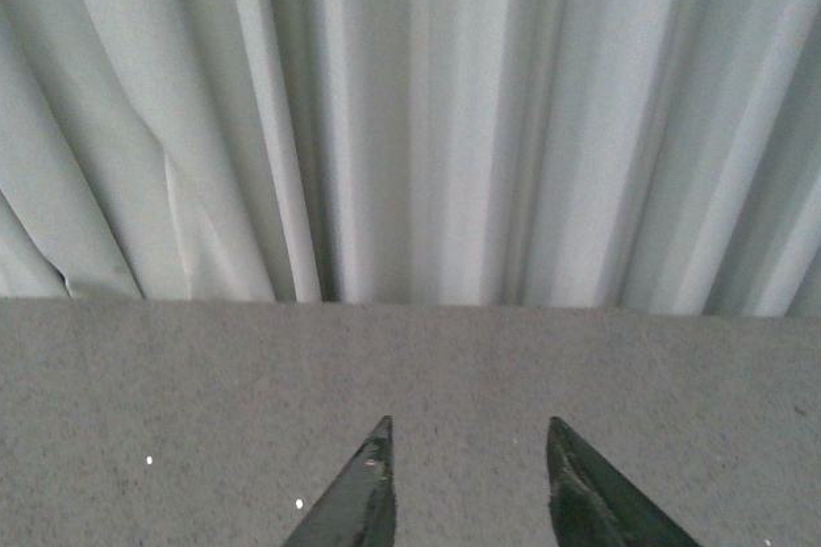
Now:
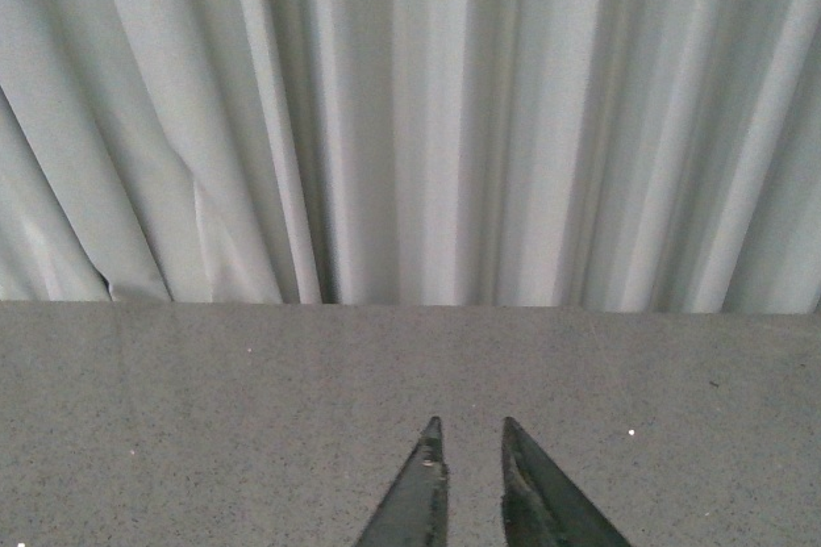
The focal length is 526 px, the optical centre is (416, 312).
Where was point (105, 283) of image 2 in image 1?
[61, 276]
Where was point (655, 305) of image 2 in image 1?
[710, 307]
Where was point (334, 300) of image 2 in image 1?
[337, 297]
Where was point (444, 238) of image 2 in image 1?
[469, 227]
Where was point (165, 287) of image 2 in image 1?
[133, 281]
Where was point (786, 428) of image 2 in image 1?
out of view
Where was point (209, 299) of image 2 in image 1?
[188, 295]
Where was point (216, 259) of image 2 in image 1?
[195, 250]
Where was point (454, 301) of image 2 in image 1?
[478, 301]
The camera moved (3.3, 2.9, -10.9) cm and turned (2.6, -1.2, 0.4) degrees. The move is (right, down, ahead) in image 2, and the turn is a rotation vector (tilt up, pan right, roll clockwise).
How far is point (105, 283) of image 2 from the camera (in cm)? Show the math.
Match in image 1: (61, 276)
Lens distortion: small
With the camera's turn undone = (61, 276) rotated by (-2.6, 1.2, -0.4) degrees = (77, 303)
Disparity in x = 77 - 105 = -28 px
Pixels from centre = 77 - 416 = -339 px
Depth = (focal length * move right - pixels from centre * move ahead) / disparity = (526 * 3.3 - (-339) * (-10.9)) / (-28) = (1735.8 - 3695.1) / (-28) = -1959.3 / (-28) = 70.0 cm
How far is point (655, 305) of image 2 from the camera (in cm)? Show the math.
Match in image 1: (710, 307)
Lens distortion: small
With the camera's turn undone = (710, 307) rotated by (-2.6, 1.2, -0.4) degrees = (725, 329)
Disparity in x = 725 - 655 = 70 px
Pixels from centre = 725 - 416 = 309 px
Depth = (focal length * move right - pixels from centre * move ahead) / disparity = (526 * 3.3 - 309 * (-10.9)) / 70 = (1735.8 - (-3368.1)) / 70 = 5103.9 / 70 = 72.9 cm
